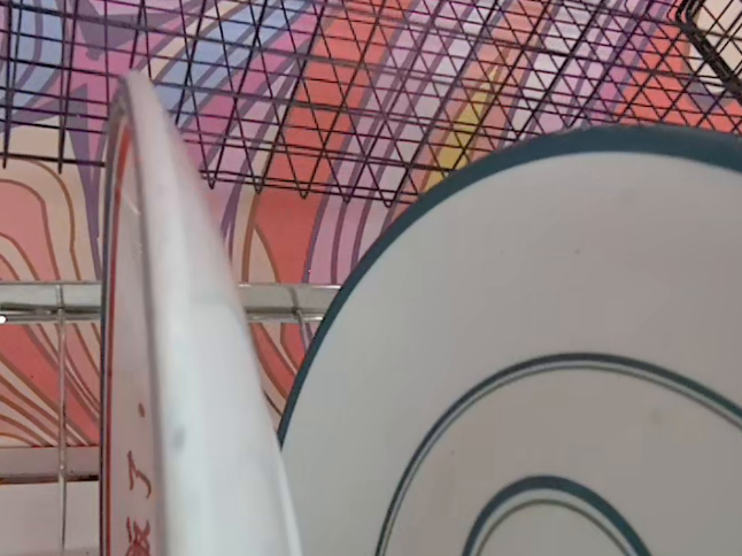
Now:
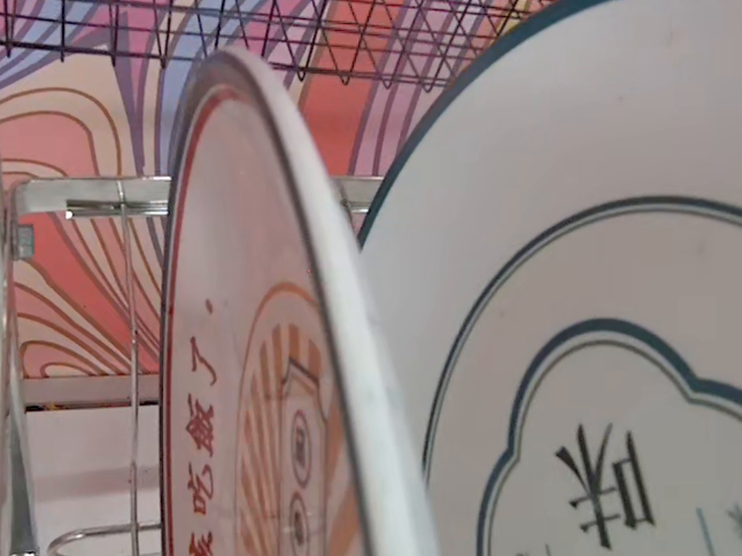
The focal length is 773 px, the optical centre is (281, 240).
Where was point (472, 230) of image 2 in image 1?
[424, 362]
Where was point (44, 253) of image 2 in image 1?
out of view
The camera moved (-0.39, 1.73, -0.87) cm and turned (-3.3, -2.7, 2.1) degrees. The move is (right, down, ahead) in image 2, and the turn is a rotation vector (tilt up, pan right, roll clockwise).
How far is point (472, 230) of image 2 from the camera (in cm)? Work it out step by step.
Match in image 1: (424, 362)
Lens distortion: small, but non-square pixels can throw off triangulation
Depth by eye ~ 19.3 cm
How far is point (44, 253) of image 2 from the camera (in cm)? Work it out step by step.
Match in image 1: out of view, so can't triangulate
Depth by eye ~ 50.2 cm
